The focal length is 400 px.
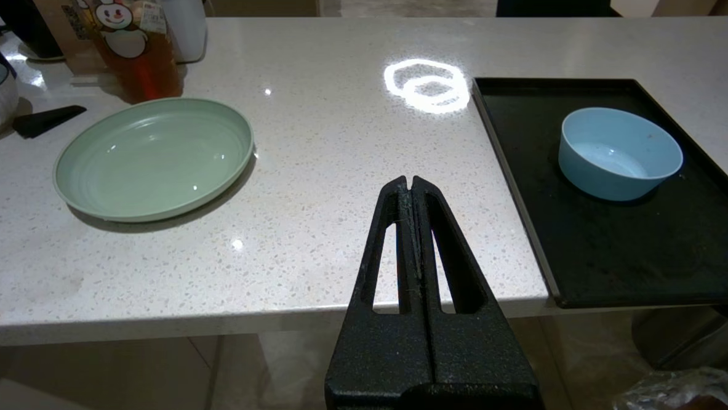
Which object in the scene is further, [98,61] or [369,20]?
[369,20]

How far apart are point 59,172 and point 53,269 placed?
0.360 feet

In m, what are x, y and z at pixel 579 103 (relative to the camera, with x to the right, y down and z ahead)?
(0.303, -0.142, 0.558)

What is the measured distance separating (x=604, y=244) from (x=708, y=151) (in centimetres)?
26.1

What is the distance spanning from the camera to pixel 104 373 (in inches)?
23.52

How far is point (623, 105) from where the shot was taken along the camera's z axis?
55.7 centimetres

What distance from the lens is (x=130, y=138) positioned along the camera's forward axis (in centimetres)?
48.6

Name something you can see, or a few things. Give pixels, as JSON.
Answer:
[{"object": "crinkled clear bag", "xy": [682, 395]}]

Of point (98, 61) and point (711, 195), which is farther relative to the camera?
point (98, 61)

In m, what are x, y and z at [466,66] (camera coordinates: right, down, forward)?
(0.163, -0.220, 0.638)

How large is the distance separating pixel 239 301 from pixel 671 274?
1.270 feet

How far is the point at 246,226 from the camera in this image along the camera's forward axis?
0.403 m

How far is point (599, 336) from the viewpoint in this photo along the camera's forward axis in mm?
1242

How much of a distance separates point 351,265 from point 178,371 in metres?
0.677

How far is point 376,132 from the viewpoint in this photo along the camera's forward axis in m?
0.513

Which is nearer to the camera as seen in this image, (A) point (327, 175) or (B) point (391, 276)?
(B) point (391, 276)

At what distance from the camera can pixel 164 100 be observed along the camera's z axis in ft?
1.650

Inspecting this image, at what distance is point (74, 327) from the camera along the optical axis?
0.337 metres
